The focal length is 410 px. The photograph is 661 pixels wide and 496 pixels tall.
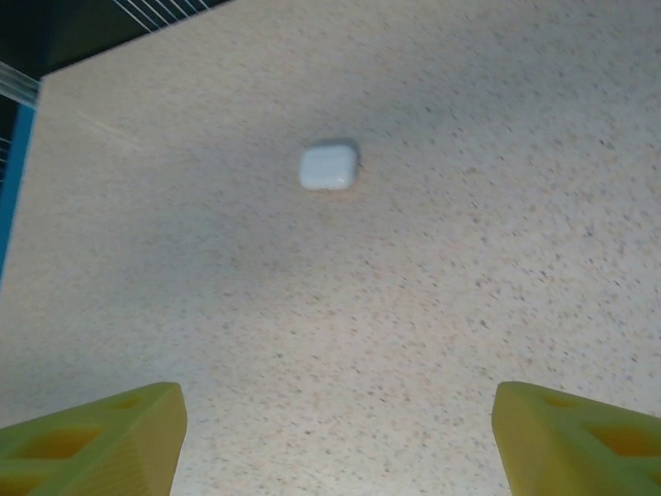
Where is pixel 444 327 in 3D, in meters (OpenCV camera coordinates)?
(0.092, 0.061, 0.330)

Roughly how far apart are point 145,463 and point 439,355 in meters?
0.283

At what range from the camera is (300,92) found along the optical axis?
0.445m

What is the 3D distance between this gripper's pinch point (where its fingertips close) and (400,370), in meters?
0.259

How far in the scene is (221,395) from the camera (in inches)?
16.13

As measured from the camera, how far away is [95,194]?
57.0 cm

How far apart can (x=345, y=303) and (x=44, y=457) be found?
12.14 inches

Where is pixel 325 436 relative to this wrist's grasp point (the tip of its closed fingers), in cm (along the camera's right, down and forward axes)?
(-0.7, 12.8, 26.1)

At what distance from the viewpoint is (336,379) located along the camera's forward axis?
36.1 centimetres

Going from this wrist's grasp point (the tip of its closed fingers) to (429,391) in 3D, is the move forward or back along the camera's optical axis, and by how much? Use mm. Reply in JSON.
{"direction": "forward", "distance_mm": 232}

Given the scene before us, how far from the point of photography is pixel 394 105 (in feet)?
1.285

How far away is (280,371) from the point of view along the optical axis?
1.268 feet

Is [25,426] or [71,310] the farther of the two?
[71,310]

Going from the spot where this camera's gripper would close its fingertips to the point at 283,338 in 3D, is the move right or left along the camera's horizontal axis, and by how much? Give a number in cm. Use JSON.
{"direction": "left", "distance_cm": 4.8}

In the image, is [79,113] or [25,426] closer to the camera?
[25,426]

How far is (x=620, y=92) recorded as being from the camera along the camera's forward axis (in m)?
0.309

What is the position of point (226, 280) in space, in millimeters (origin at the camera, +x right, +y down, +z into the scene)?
(-113, 31, 436)

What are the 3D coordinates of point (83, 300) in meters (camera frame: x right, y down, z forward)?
(-0.332, 0.064, 0.534)

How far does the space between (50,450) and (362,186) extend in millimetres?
342

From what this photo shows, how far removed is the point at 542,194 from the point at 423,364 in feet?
0.543

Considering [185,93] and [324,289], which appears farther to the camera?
[185,93]

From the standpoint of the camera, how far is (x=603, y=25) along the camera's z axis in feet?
1.062

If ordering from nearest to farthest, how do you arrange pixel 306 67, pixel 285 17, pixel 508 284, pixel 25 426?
pixel 25 426
pixel 508 284
pixel 306 67
pixel 285 17

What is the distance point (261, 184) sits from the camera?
44.2cm

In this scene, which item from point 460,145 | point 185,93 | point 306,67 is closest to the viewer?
point 460,145

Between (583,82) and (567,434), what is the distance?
347 millimetres

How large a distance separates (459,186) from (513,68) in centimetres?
11.3
